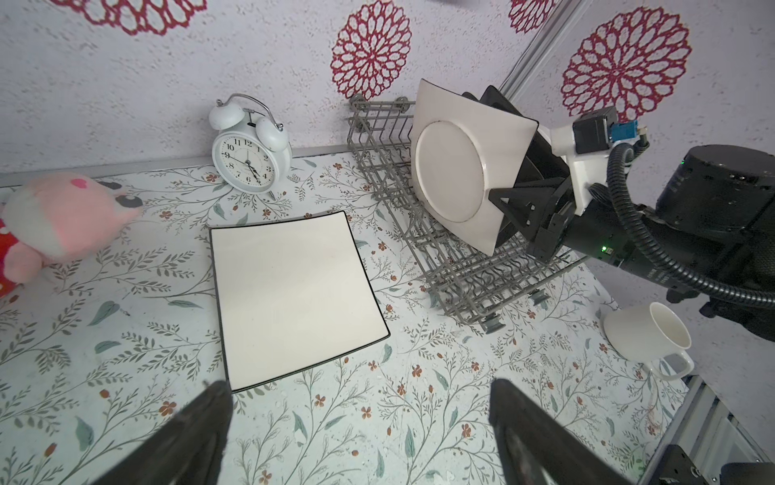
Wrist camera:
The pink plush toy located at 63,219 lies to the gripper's left.
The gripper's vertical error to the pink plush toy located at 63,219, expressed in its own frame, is 24 mm down.
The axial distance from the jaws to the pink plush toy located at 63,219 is 213 mm.
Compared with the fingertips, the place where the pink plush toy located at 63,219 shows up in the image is higher.
